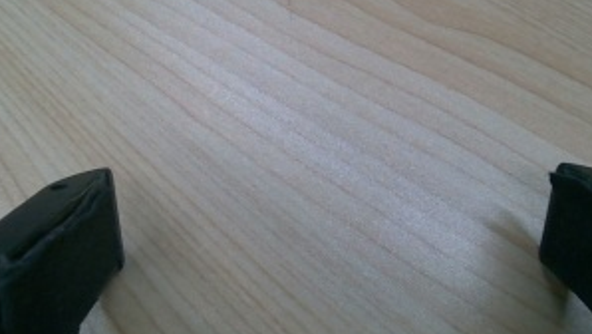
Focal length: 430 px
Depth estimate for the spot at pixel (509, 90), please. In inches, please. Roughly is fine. 5 in
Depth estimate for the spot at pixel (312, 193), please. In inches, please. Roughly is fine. 4 in
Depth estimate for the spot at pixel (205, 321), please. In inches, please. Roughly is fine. 4 in
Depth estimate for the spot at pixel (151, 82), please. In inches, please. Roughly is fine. 5 in
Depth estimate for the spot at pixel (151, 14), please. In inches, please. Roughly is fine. 5 in
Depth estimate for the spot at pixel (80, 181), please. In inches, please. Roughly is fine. 3 in
